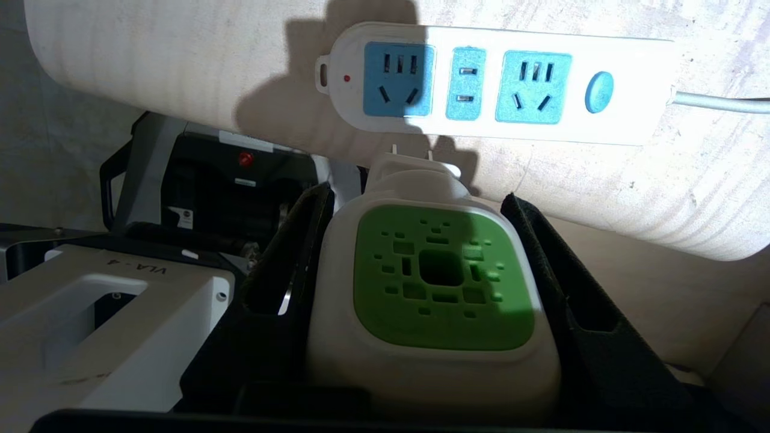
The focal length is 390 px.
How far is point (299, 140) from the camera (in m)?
0.23
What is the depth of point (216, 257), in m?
0.45
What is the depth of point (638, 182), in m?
0.24
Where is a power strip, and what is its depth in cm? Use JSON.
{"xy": [499, 85], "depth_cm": 18.4}
